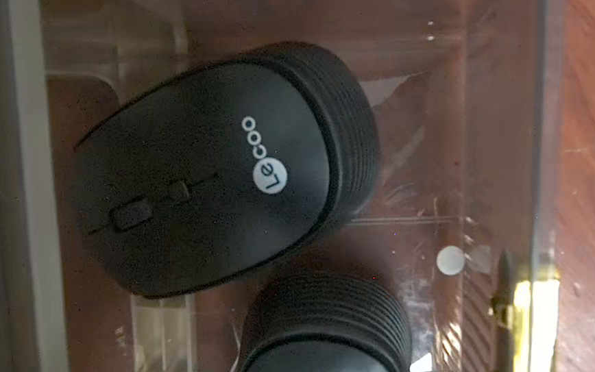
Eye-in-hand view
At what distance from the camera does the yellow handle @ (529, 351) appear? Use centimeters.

11cm

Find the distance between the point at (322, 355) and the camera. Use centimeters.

13cm

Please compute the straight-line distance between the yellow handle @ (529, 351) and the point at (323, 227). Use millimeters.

61mm

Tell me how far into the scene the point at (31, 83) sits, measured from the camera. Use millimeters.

104mm

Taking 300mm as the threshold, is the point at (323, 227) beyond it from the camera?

No

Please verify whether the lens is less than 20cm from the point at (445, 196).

Yes

